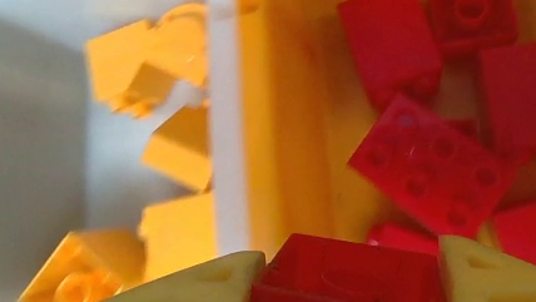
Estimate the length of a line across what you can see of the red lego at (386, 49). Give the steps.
Actual span: about 3.1 cm
Edges: (354, 61), (431, 34)
Span in pixels = sqrt((431 - 354)^2 + (61 - 34)^2) = 82 px
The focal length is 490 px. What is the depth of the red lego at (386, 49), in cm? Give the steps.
Depth = focal length * actual span / span in pixels = 490 * 3.1 / 82 = 18.5 cm
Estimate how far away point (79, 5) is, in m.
0.20
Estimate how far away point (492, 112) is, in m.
0.18
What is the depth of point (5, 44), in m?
0.20
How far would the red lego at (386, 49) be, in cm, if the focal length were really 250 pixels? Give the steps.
Depth = focal length * actual span / span in pixels = 250 * 3.1 / 82 = 9.5 cm
